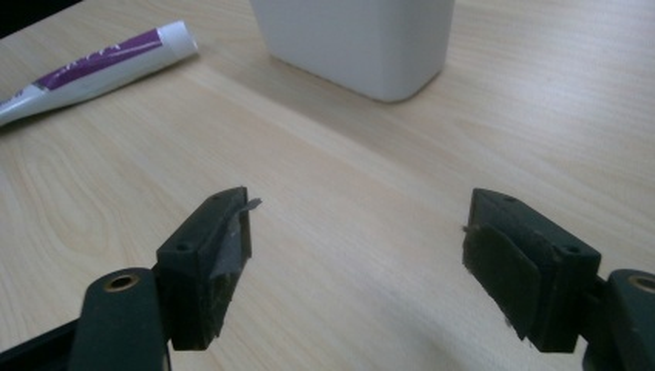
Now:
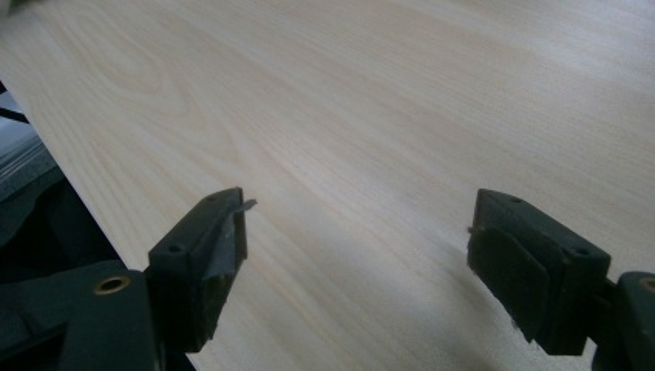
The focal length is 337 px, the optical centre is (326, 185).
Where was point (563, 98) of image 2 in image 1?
hidden
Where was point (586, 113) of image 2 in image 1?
hidden
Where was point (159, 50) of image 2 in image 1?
[112, 203]
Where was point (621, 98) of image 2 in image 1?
hidden
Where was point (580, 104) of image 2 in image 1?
hidden
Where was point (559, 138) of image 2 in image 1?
[488, 327]
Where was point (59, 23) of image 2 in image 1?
[20, 167]
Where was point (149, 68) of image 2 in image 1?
[98, 225]
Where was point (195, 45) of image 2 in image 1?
[147, 199]
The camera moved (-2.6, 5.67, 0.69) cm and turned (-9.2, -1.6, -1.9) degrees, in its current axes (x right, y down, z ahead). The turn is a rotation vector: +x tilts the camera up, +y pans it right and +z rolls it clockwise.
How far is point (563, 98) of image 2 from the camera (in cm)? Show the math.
In image 1: hidden, so can't triangulate
Depth ~ 14.3 cm
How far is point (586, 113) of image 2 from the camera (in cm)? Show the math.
In image 1: hidden, so can't triangulate
Depth ~ 13.8 cm
